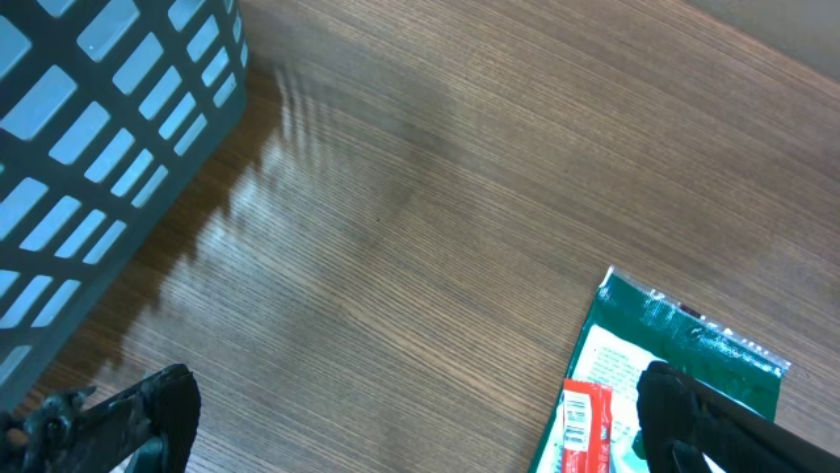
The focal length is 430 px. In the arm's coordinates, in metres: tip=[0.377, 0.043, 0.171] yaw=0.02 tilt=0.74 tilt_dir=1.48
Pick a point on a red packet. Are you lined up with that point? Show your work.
Red packet: pixel (587, 398)
Where the gripper would land if lowered straight down: (388, 369)
Offset right in the image ≈ 0.130 m
Offset up in the image ≈ -0.018 m
Image right, in the arm's axes = (cos(yaw), sin(yaw)) = (cos(0.02), sin(0.02)) = (1.000, 0.020)
Image up, in the arm's axes = (-sin(yaw), cos(yaw)) = (-0.020, 1.000)
Move = offset right × image right + offset up × image up = 0.130 × (1.000, 0.020) + (-0.018) × (-0.020, 1.000) = (0.130, -0.015) m
New position = tip + move = (0.377, 0.043) + (0.130, -0.015) = (0.507, 0.028) m
Length of the move = √(0.130² + (-0.015)²) = 0.131 m
Lined up (within 0.02 m)? 0.131 ≥ 0.02, so no
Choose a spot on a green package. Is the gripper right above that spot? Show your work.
Green package: pixel (643, 329)
Where the gripper would land if lowered straight down: (388, 369)
Offset right in the image ≈ 0.175 m
Offset up in the image ≈ 0.028 m
Image right, in the arm's axes = (cos(yaw), sin(yaw)) = (cos(0.02), sin(0.02)) = (1.000, 0.020)
Image up, in the arm's axes = (-sin(yaw), cos(yaw)) = (-0.020, 1.000)
Move = offset right × image right + offset up × image up = 0.175 × (1.000, 0.020) + 0.028 × (-0.020, 1.000) = (0.174, 0.032) m
New position = tip + move = (0.377, 0.043) + (0.174, 0.032) = (0.551, 0.075) m
Length of the move = √(0.174² + 0.032²) = 0.177 m
Lined up (within 0.02 m)? 0.177 ≥ 0.02, so no
